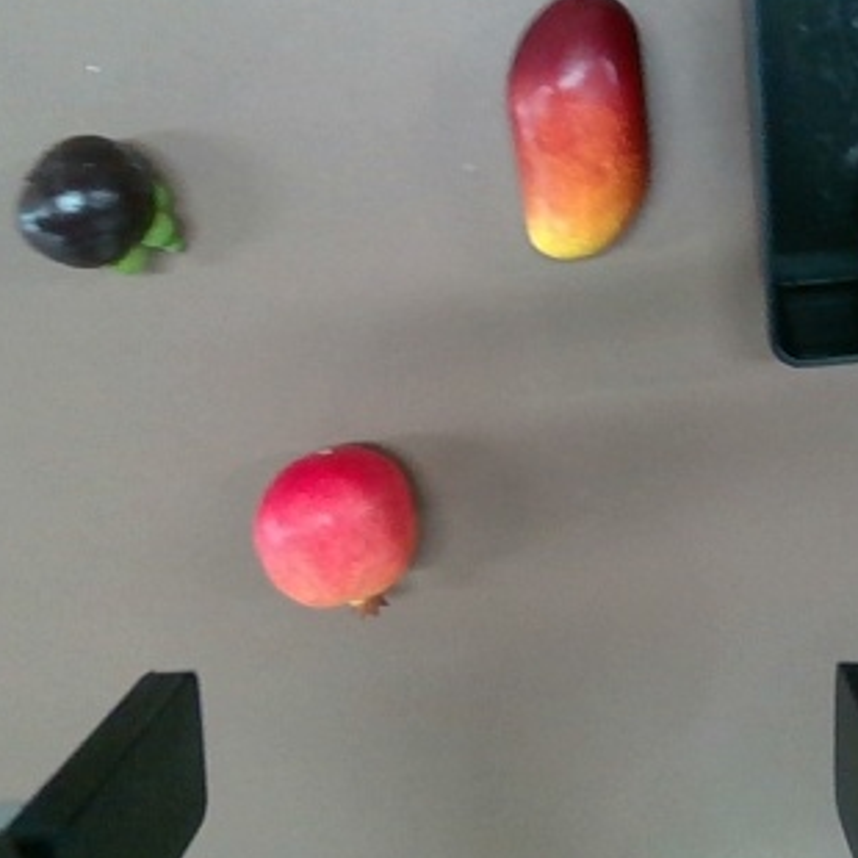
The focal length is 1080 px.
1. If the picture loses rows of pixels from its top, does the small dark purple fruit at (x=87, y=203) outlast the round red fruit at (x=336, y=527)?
no
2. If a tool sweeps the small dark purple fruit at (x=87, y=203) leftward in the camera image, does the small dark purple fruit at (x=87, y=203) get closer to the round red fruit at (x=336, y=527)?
no
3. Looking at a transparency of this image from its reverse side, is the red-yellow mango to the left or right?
left
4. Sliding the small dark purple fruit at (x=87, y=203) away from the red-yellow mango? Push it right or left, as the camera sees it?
left
